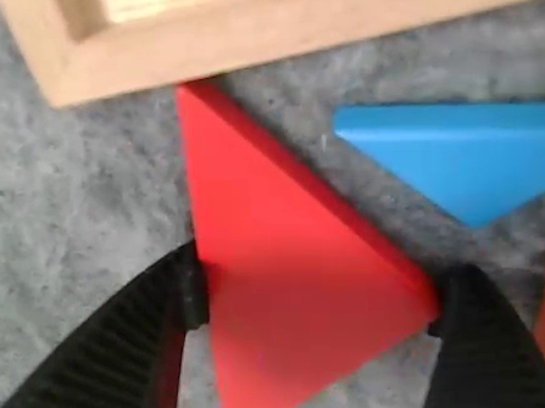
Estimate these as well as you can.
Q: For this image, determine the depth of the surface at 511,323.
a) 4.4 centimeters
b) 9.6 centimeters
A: b
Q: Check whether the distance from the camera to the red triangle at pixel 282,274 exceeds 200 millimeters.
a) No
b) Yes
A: a
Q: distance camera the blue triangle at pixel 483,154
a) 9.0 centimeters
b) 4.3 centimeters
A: a
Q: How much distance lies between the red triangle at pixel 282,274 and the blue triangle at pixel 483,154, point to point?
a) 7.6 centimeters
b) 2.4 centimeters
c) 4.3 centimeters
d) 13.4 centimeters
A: c
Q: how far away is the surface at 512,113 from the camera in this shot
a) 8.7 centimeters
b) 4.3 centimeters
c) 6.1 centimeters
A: a
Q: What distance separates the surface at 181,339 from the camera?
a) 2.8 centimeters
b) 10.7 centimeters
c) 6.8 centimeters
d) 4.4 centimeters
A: b
